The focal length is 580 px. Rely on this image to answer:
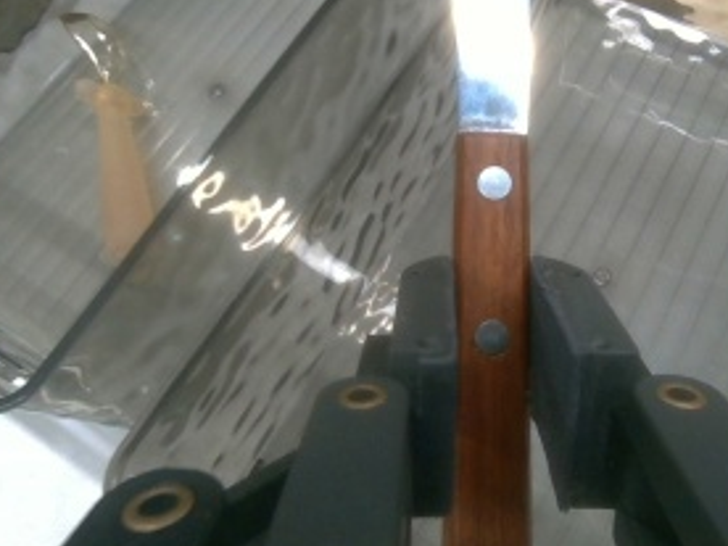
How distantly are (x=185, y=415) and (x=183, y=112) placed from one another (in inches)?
6.34

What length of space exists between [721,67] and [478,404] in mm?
217

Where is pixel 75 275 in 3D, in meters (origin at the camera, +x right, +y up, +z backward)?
(-0.113, -0.001, -0.243)

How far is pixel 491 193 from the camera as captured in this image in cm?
8.8

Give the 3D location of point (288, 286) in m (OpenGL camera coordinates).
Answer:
(-0.020, -0.004, -0.162)

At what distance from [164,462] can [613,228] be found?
6.49 inches

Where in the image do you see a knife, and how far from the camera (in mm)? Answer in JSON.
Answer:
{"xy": [491, 212], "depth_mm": 88}

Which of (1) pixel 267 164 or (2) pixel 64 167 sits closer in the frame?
(1) pixel 267 164

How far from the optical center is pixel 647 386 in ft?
0.21

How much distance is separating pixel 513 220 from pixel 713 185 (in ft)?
0.53

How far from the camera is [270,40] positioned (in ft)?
0.89

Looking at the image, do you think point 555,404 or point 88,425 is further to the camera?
point 88,425

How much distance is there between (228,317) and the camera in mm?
143

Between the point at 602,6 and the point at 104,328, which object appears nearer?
the point at 104,328

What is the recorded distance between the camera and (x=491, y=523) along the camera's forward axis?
0.08 metres

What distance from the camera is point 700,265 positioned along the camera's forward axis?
194 mm

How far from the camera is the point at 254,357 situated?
0.537 ft

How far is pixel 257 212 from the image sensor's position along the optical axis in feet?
0.63
